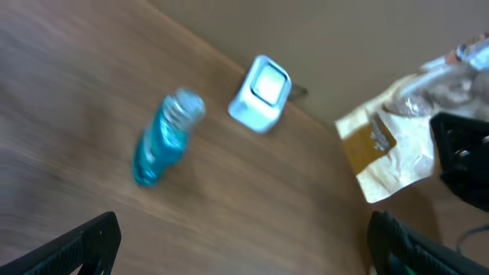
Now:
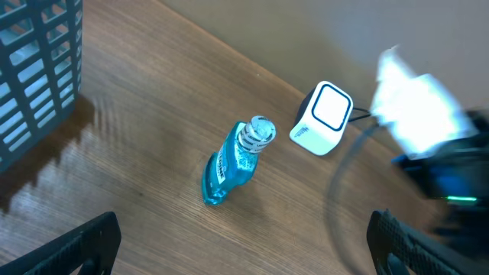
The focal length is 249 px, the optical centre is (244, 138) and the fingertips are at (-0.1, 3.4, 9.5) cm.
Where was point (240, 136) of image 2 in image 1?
[166, 111]
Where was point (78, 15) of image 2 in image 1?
out of view
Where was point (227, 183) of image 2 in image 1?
[156, 162]
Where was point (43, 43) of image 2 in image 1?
out of view
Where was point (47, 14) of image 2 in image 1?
out of view
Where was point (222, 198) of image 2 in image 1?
[155, 177]
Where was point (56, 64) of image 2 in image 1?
out of view
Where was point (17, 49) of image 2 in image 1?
out of view
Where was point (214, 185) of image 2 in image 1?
[144, 164]
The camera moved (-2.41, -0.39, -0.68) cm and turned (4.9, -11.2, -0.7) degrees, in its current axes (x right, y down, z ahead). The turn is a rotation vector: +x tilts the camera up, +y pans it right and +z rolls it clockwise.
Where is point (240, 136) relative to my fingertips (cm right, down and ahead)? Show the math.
Same point in image 1: (166, 111)
Lens distortion: small
Corrected for the turn = (166, 111) rotated by (-4.9, 11.2, 0.7) degrees = (217, 132)
Disparity in x = 217 - 240 = -23 px
Pixels from centre = 217 - 244 = -27 px
Depth = (focal length * move right - pixels from centre * move ahead) / disparity = (249 * (-2.41) - (-27) * (-0.68)) / (-23) = (-600.09 - 18.36) / (-23) = -618.45 / (-23) = 26.9 cm
Right of the camera = (x - centre x) * depth / focal length = (240 - 244) * 26.9 / 249 = -0.4 cm
Down from the camera = (y - centre y) * depth / focal length = (136 - 138) * 26.9 / 249 = -0.2 cm
From the fingertips = (right, down, depth) - fingertips = (-0.4, -0.2, 26.9) - (-0.1, 3.4, 9.5) = (-0.3, -3.6, 17.4) cm
Between the fingers? no
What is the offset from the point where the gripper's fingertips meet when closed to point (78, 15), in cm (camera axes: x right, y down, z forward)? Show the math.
Same point in image 1: out of view, so can't triangulate
Estimated depth ≈ 23.9 cm
Right of the camera ≈ -16.2 cm
Down from the camera ≈ -11.9 cm
From the fingertips = (right, down, depth) - fingertips = (-16.2, -11.9, 23.9) - (-0.1, 3.4, 9.5) = (-16.1, -15.3, 14.4) cm
Between the fingers? no
